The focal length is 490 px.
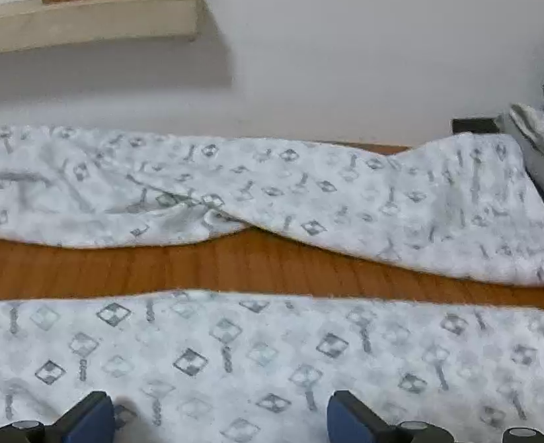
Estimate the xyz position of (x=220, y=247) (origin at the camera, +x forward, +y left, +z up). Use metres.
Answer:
(0.246, 0.026, -0.013)

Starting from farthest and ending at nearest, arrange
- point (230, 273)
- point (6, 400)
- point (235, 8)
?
point (235, 8), point (230, 273), point (6, 400)

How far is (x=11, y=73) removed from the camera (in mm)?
334

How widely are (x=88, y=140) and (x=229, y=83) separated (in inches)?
4.60

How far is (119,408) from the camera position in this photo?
14.9 centimetres

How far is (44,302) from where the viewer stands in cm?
19.0

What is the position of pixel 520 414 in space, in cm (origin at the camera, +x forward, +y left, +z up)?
(15.2, -9.2, -6.6)

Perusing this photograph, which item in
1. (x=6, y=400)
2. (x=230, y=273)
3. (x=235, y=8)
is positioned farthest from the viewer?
(x=235, y=8)

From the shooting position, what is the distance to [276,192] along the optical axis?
0.914 ft

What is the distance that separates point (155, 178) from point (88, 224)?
0.05 m

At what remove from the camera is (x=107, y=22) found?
32.1cm

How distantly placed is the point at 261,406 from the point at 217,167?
0.17 metres

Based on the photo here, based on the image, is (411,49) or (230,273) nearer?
(230,273)

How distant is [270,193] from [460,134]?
176mm

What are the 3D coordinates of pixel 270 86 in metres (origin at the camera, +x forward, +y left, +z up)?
(0.368, 0.000, 0.103)

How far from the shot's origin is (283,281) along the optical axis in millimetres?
226

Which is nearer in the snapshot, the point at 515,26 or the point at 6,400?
the point at 6,400

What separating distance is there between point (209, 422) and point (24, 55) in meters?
0.31

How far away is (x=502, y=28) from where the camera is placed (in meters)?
0.35

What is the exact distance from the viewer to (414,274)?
236 millimetres

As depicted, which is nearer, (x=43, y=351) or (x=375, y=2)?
(x=43, y=351)

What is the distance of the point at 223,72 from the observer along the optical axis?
1.189 feet

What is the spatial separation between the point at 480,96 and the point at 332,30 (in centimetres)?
13.6
